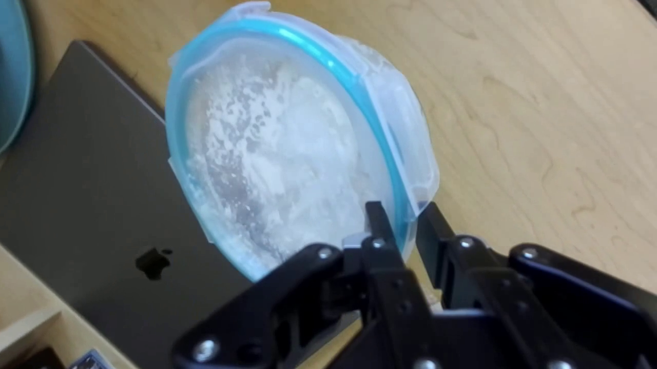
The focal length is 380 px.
<question>Which of the two, the spot at (496, 173) or the spot at (134, 308), is further from the camera?</question>
<answer>the spot at (134, 308)</answer>
<question>Which of the two, the spot at (111, 17) or the spot at (453, 241), is further from the camera?</question>
<answer>the spot at (111, 17)</answer>
<question>Which of the two, the spot at (29, 220) or the spot at (432, 136), is further from the camera?</question>
<answer>the spot at (29, 220)</answer>
<question>What is the distance between the camera and the spot at (33, 18)? Round it.</question>
<answer>roughly 35 cm</answer>
